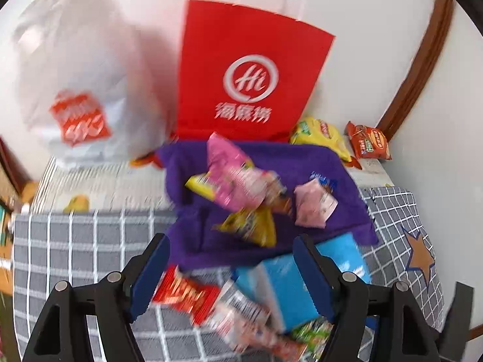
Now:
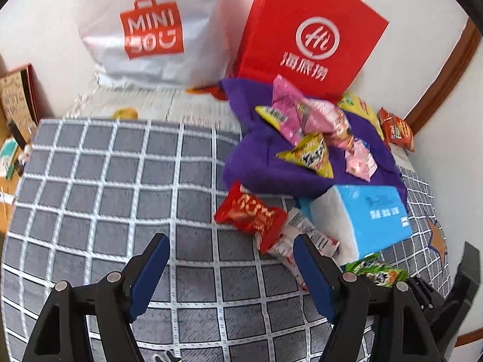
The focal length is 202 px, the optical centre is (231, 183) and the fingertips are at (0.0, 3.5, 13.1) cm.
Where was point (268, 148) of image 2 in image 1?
[203, 223]
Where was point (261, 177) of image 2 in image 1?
[195, 258]
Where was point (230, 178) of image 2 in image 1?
[167, 261]
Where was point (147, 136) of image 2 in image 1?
[96, 228]
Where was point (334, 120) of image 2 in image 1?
[261, 189]
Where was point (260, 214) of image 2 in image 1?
[188, 298]
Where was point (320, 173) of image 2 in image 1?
[255, 242]
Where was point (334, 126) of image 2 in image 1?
[260, 198]
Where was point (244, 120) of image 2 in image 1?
[178, 197]
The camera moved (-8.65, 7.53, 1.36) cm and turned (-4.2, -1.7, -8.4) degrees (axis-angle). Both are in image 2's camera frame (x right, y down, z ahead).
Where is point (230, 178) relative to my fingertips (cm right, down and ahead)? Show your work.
Match in image 1: (167, 261)
Lens distortion: too large to triangulate
Estimated depth ≈ 21.7 cm
Right of the camera = (x − centre x) × depth / focal length = (230 − 231) × 21.7 / 202 = -0.1 cm
Down from the camera = (y − centre y) × depth / focal length = (178 − 183) × 21.7 / 202 = -0.5 cm
Offset = (right, down, depth) − fingertips = (-0.1, -0.5, 21.7) − (0.0, 3.5, 13.1) = (-0.1, -4.0, 8.6) cm
If I closed now, would that point be between the fingertips? no
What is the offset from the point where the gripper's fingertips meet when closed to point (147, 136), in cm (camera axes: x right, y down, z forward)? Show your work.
Match in image 1: (96, 228)
Lens distortion: too large to triangulate
Estimated depth ≈ 22.4 cm
Right of the camera ≈ -10.1 cm
Down from the camera ≈ -5.7 cm
Offset = (right, down, depth) − fingertips = (-10.1, -5.7, 22.4) − (0.0, 3.5, 13.1) = (-10.1, -9.2, 9.3) cm
If I closed now, would that point be between the fingertips? no
